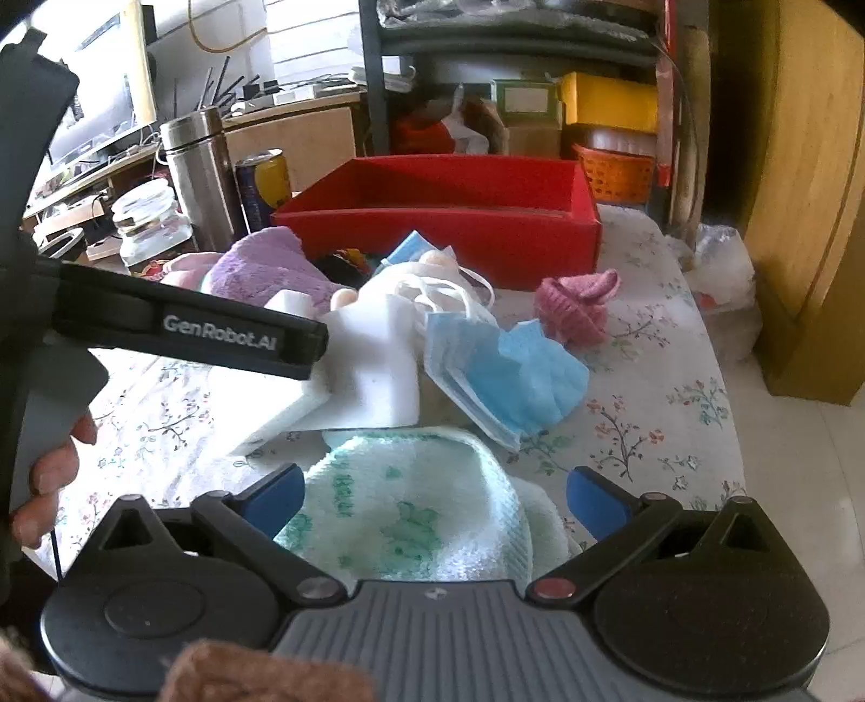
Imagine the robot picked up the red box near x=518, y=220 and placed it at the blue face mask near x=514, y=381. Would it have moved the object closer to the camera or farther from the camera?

Closer.

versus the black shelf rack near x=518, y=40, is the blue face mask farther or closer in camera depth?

Closer.

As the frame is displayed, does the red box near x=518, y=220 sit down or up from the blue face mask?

Up.

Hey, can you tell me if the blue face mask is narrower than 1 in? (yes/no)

No.

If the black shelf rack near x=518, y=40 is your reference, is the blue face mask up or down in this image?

Down.

